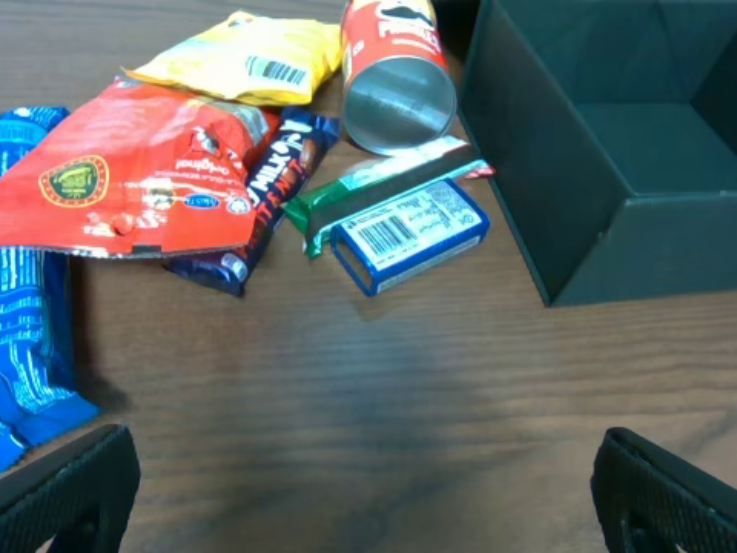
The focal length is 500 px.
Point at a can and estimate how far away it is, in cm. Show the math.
Pixel: (399, 91)
Edge pixels: (344, 77), (449, 77)
Span in pixels = 449 - 344 = 105 px
True span ≈ 5.9 cm
Distance from the camera = focal length × true span / span in pixels = 500 × 5.9 / 105 = 28.1 cm
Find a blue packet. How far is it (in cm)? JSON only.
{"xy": [11, 404], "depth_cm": 17.7}
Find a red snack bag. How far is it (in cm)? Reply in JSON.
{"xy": [128, 186], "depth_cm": 21.5}
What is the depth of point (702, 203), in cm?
20.4
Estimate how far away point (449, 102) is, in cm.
29.3
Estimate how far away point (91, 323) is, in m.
0.230
